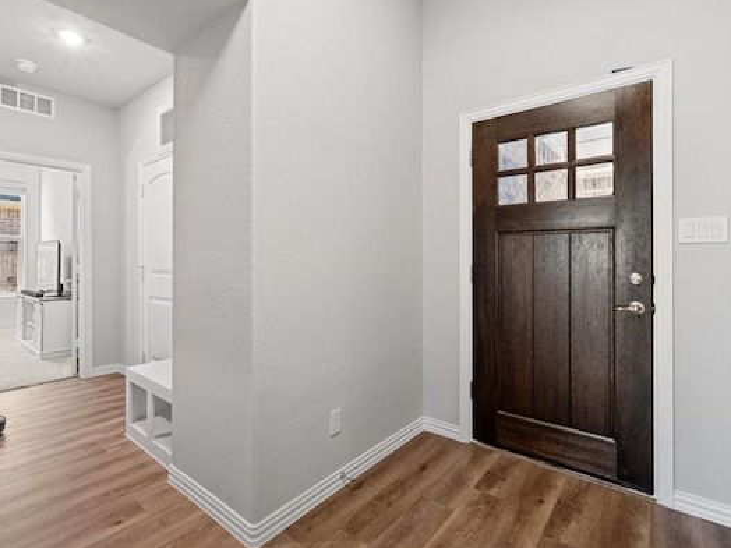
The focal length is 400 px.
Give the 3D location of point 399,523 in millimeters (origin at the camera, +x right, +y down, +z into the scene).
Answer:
(149, 1097, 1744)

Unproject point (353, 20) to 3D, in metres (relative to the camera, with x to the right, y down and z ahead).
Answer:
(-0.06, -1.36, 2.12)

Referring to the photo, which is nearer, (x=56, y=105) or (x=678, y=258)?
(x=678, y=258)

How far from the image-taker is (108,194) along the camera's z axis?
412 centimetres

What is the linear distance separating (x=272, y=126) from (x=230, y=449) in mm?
1404

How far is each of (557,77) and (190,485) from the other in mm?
2853

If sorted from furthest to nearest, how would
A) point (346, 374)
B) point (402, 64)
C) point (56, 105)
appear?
point (56, 105) → point (402, 64) → point (346, 374)

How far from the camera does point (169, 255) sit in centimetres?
355

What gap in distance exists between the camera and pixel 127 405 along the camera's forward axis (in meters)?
2.60

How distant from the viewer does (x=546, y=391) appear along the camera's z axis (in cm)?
223

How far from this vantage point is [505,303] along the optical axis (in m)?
2.37

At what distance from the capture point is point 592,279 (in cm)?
208

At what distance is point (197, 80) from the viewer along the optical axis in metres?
1.87

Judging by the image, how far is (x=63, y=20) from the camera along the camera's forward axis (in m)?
2.69

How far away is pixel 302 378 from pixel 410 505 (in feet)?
2.61

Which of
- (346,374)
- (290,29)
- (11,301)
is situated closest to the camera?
(290,29)

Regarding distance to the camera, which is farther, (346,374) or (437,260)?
(437,260)

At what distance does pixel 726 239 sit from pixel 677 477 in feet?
3.65

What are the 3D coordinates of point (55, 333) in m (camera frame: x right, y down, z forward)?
(-3.93, 0.76, 4.91)

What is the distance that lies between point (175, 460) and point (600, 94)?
2887 millimetres

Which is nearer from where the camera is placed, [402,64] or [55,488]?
[55,488]

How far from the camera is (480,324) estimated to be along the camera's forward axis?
2.46 metres

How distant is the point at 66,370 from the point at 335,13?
4.47 meters
